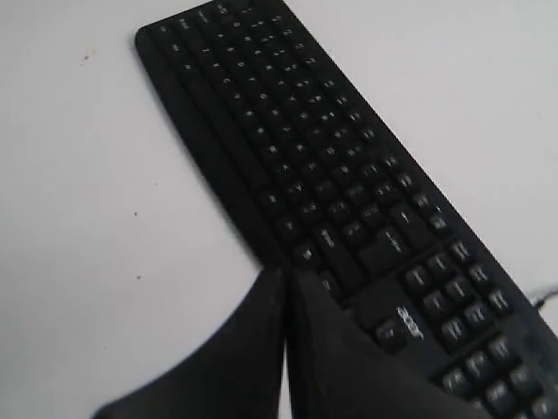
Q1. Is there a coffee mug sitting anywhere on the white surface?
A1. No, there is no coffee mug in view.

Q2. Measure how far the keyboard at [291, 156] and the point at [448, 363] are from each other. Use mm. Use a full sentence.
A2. A straight line from the keyboard at [291, 156] to the point at [448, 363] would be 177 millimeters long.

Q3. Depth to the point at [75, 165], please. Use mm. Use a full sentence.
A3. From the lens, the point at [75, 165] is about 365 millimeters away.

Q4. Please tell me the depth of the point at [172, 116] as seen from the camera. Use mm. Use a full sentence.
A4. The camera sees the point at [172, 116] at a depth of 377 millimeters.

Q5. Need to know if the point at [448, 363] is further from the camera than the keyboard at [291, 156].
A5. no

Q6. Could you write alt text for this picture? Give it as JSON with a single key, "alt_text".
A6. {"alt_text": "A black keyboard lying diagonally on a plain white surface, with dark, blurry gripper parts in the foreground at the bottom."}

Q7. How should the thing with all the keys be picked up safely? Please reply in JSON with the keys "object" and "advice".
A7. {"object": "black keyboard", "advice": "Grip it by its outer edges rather than pressing on the keys, and lift gently so the cable isn't tugged."}

